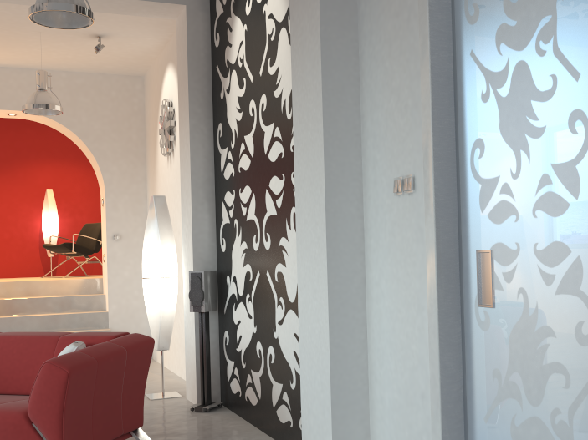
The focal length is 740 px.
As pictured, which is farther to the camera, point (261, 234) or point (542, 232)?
point (261, 234)

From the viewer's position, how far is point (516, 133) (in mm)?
2616

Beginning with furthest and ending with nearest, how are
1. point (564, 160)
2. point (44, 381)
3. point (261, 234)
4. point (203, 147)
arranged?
point (203, 147) > point (261, 234) > point (44, 381) > point (564, 160)

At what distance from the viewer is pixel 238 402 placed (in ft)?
18.4

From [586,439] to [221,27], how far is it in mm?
4545

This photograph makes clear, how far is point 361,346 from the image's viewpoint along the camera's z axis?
3.53 meters

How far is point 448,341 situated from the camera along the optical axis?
2919mm

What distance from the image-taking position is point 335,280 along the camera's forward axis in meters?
3.50

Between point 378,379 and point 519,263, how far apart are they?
1104 mm

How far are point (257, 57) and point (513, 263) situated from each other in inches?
117

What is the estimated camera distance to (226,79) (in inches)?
230

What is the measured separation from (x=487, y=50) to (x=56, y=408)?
2.88 meters

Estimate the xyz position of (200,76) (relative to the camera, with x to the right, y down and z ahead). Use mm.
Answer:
(-771, -1187, 6220)

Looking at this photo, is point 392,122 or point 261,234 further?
point 261,234

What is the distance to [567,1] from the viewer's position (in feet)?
7.78

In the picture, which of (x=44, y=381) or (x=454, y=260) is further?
(x=44, y=381)

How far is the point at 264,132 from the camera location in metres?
4.97

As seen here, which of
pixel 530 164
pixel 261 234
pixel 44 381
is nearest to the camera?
pixel 530 164

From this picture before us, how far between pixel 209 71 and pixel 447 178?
3704mm

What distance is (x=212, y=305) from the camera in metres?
5.94

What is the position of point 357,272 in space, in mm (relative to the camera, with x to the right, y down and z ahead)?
(305, 253, 3542)

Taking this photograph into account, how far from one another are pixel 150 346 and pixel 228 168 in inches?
64.0

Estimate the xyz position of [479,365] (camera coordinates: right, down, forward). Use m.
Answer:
(0.72, 0.56, 2.83)
